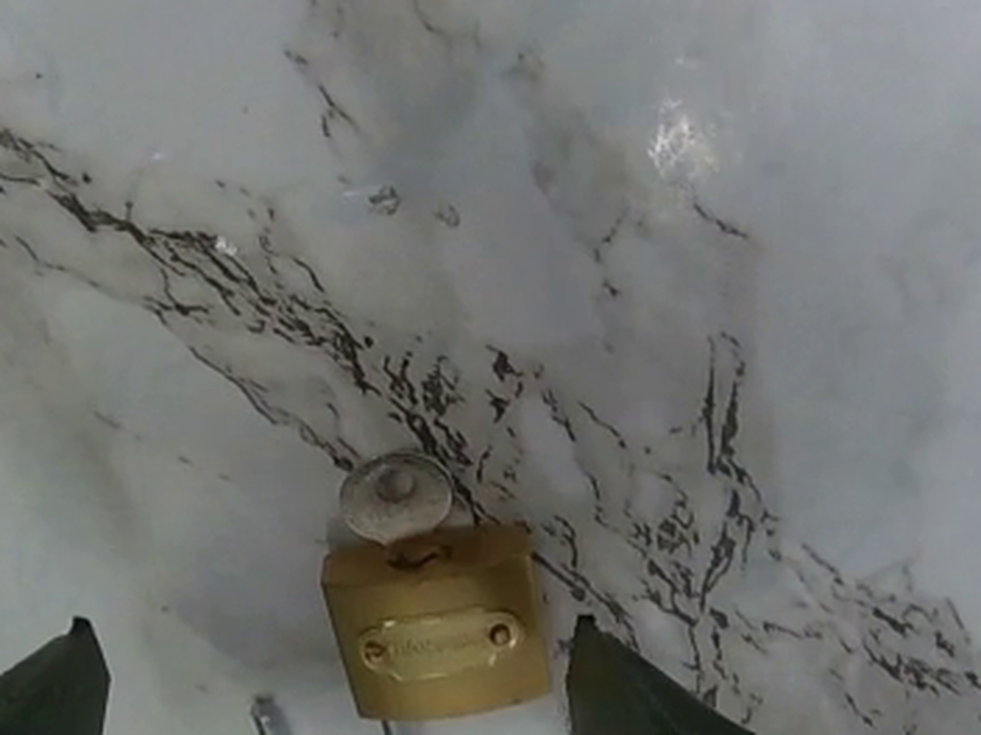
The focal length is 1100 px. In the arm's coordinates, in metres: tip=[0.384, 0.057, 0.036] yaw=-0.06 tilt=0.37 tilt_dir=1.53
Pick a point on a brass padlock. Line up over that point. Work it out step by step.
Brass padlock: pixel (436, 613)
Where the gripper would land: (336, 612)
Gap right in the image ~ 0.014 m
Gap up in the image ~ 0.000 m
Image right, in the arm's axes = (cos(yaw), sin(yaw)) = (cos(-0.06), sin(-0.06)) = (0.998, -0.060)
Image up, in the arm's axes = (-sin(yaw), cos(yaw)) = (0.060, 0.998)
Move = gap right * image right + gap up * image up = 0.014 * (0.998, -0.060) + 0.000 * (0.060, 0.998) = (0.014, -0.001) m
Goal = tip + move = (0.384, 0.057) + (0.014, -0.001) = (0.398, 0.056) m
Distance to move = sqrt(0.014**2 + (-0.001)**2) = 0.014 m
Lined up before the move (within 0.02 m)? 0.014 < 0.02, so yes
